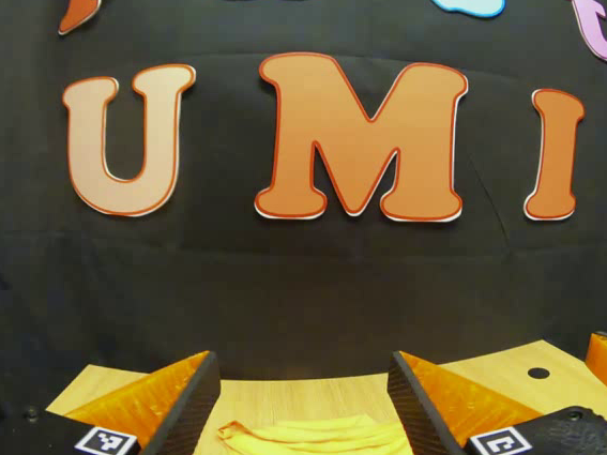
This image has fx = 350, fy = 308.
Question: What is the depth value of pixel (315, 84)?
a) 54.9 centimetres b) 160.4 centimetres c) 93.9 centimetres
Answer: a

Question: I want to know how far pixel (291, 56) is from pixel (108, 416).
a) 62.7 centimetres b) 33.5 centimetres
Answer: a

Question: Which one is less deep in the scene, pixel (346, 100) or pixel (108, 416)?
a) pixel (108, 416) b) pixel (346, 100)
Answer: a

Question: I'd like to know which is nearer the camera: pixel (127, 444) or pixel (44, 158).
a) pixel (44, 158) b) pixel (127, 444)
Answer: b

